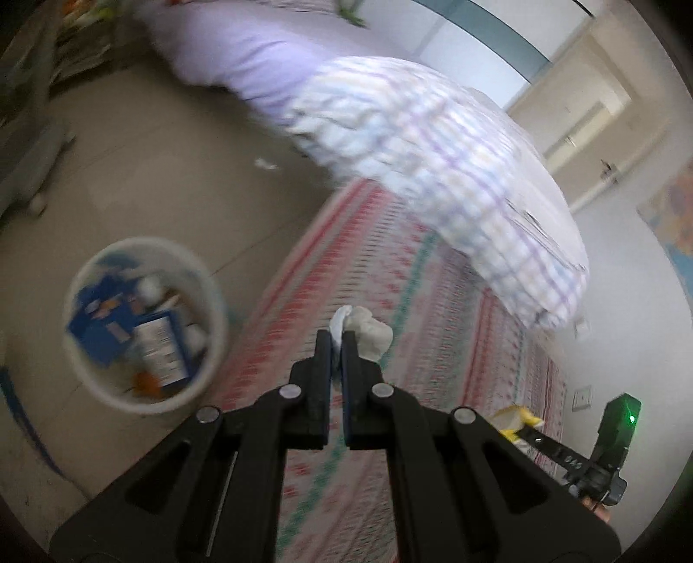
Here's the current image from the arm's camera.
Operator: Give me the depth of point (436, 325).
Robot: 344 mm
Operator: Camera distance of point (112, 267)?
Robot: 222 mm
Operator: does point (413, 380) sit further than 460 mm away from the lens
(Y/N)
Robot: N
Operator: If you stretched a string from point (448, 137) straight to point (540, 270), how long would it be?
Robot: 286 mm
